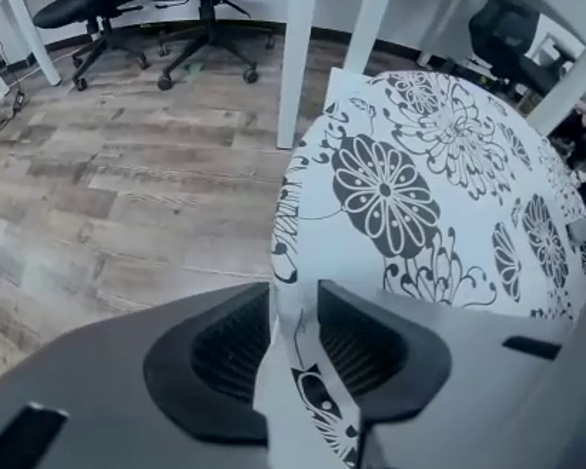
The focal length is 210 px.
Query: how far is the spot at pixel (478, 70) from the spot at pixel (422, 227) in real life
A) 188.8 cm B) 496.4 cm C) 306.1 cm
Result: A) 188.8 cm
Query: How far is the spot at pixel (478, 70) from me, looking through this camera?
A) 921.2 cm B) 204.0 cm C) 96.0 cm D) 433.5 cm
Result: C) 96.0 cm
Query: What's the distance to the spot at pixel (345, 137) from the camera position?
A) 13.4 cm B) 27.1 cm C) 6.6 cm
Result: A) 13.4 cm
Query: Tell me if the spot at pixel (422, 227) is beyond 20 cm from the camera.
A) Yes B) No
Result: B) No
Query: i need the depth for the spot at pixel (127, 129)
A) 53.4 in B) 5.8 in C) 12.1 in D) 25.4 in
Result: D) 25.4 in
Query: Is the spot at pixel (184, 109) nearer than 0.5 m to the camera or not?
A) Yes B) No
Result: B) No
